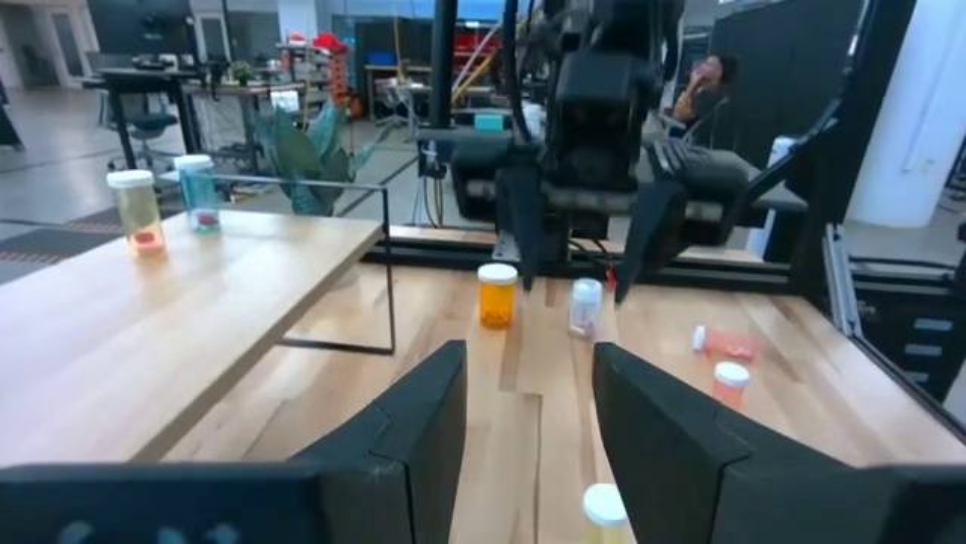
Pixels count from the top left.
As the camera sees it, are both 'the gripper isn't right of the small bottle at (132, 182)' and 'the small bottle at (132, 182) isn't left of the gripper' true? no
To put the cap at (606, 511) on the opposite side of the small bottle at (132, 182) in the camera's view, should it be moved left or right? left
